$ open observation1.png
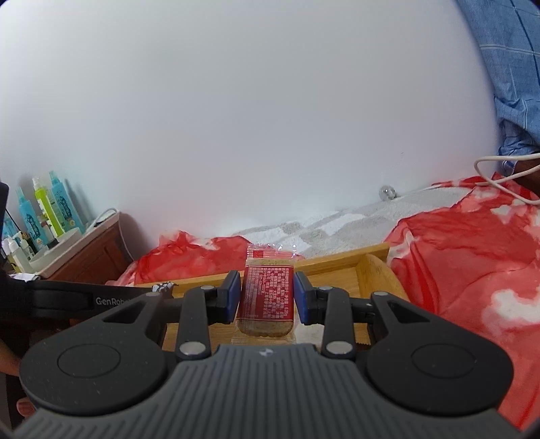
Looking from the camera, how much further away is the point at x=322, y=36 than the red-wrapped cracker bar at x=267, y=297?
The point at x=322, y=36 sits 25.3 cm further back.
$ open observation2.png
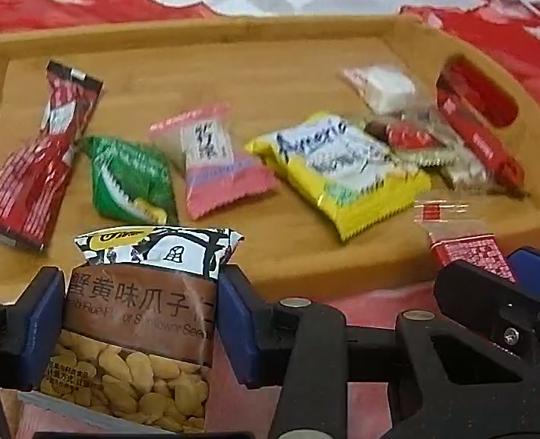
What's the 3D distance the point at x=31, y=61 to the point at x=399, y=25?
It comes to 29.7 cm.
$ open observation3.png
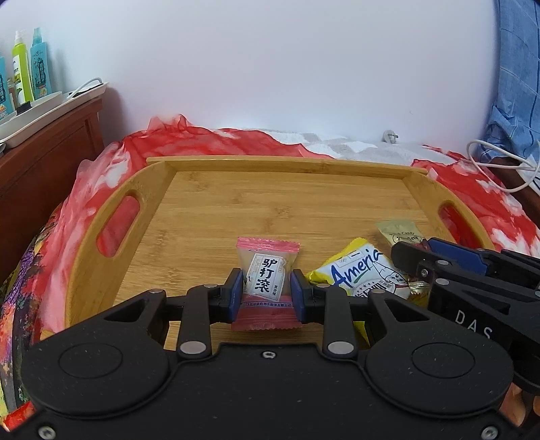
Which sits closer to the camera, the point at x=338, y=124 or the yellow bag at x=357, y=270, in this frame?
That's the yellow bag at x=357, y=270.
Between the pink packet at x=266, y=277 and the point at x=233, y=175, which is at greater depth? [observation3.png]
The more distant is the point at x=233, y=175.
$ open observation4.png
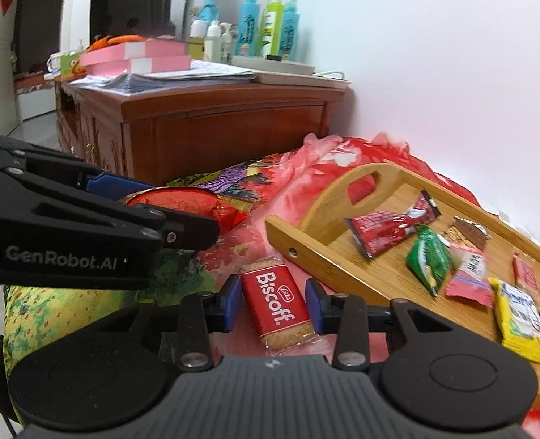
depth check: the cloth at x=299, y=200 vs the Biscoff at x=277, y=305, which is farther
The cloth is farther.
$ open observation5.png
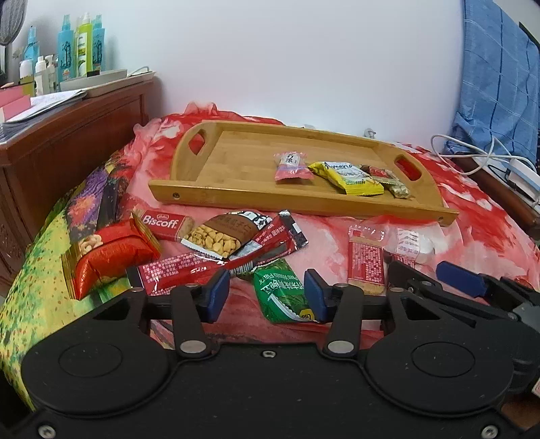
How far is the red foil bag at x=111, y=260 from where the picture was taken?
I'd say 16.6 cm.
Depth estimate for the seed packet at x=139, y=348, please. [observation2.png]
13.3 cm, roughly.
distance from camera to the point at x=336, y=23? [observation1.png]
36.2 cm.
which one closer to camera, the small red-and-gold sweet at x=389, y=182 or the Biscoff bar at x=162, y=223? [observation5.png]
That would be the Biscoff bar.
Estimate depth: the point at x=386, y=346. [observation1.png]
5.4 cm, roughly.
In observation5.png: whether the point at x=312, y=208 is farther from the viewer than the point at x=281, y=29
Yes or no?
no
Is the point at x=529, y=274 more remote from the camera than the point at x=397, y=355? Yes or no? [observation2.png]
yes
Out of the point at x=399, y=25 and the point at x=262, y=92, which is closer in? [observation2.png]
The point at x=262, y=92, by the look of it.
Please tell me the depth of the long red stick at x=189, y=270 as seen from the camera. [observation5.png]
The long red stick at x=189, y=270 sits about 18.4 cm away.
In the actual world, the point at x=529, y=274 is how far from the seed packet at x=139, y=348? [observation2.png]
I'd say 14.1 cm.
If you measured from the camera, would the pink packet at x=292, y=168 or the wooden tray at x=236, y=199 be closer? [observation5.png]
The wooden tray, by the look of it.
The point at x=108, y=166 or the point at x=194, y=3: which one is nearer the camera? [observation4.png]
That's the point at x=108, y=166.
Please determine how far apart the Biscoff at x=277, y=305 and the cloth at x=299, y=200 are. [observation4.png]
They're about 17.2 cm apart.
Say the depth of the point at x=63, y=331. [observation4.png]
Depth: 13.5 cm.
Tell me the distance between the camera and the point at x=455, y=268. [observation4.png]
Roughly 18.5 cm.
